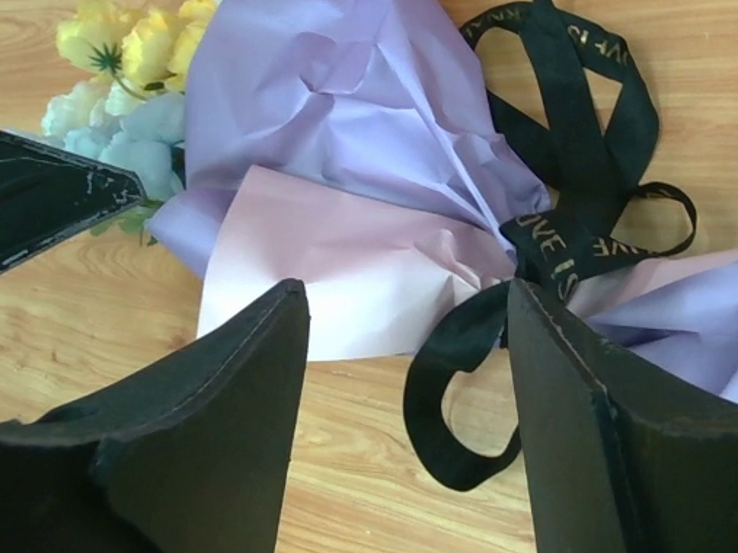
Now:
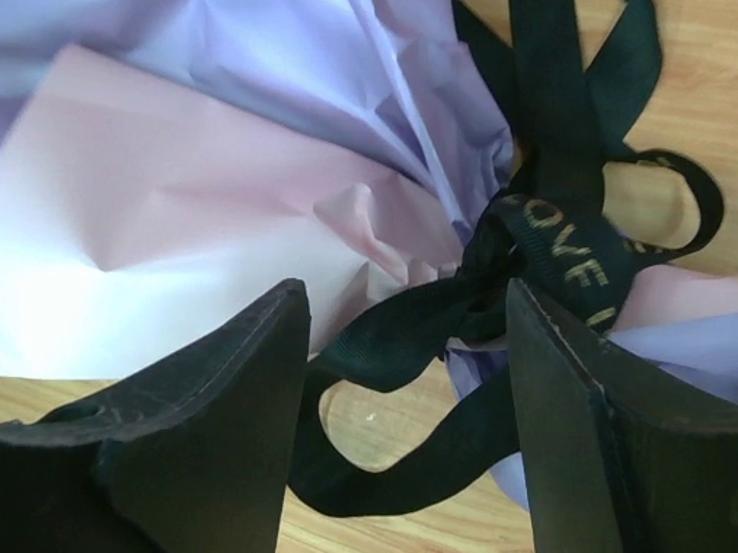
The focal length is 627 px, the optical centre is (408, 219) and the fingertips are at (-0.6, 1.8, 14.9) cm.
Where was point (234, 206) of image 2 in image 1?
[362, 249]
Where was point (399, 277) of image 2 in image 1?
[475, 285]
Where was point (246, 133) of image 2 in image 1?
[363, 208]
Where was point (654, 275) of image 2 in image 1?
[642, 266]
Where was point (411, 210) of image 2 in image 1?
[478, 244]
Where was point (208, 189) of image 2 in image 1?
[345, 241]
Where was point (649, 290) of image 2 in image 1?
[638, 275]
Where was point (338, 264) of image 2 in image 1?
[432, 278]
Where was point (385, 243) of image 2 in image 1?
[463, 264]
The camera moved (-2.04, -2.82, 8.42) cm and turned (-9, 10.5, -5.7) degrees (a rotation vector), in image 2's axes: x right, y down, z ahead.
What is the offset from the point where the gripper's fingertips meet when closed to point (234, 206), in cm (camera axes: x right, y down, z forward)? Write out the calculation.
In image 1: (362, 249)
Lens distortion: small
Corrected for the turn = (362, 249) rotated by (9, -10.5, 5.7) degrees = (245, 139)
Parallax in y = 139 − 206 = -67 px
Pixels from centre = 139 − 219 = -80 px
Depth = (focal length × move down − pixels from centre × move ahead) ÷ parallax = (627 × (-2.82) − (-80) × 8.42) ÷ (-67) = (-1768.14 − (-673.6)) ÷ (-67) = -1094.54 ÷ (-67) = 16.3 cm
Right of the camera = (x − centre x) × depth ÷ focal length = (234 − 408) × 16.3 ÷ 627 = -4.5 cm
Down from the camera = (y − centre y) × depth ÷ focal length = (206 − 219) × 16.3 ÷ 627 = -0.3 cm
Offset = (right, down, depth) − fingertips = (-4.5, -0.3, 16.3) − (-0.6, 1.8, 14.9) = (-3.9, -2.1, 1.4) cm
Would the fingertips close on that exact spot? no
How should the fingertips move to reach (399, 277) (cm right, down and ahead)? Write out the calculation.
In image 1: (475, 285)
Lens distortion: small
Corrected for the turn = (475, 285) rotated by (9, -10.5, 5.7) degrees = (358, 187)
Parallax in y = 187 − 277 = -90 px
Pixels from centre = 187 − 219 = -32 px
Depth = (focal length × move down − pixels from centre × move ahead) ÷ parallax = (627 × (-2.82) − (-32) × 8.42) ÷ (-90) = (-1768.14 − (-269.44)) ÷ (-90) = -1498.7 ÷ (-90) = 16.7 cm
Right of the camera = (x − centre x) × depth ÷ focal length = (399 − 408) × 16.7 ÷ 627 = -0.2 cm
Down from the camera = (y − centre y) × depth ÷ focal length = (277 − 219) × 16.7 ÷ 627 = 1.5 cm
Offset = (right, down, depth) − fingertips = (-0.2, 1.5, 16.7) − (-0.6, 1.8, 14.9) = (0.4, -0.3, 1.8) cm
Would the fingertips close on that exact spot? maybe
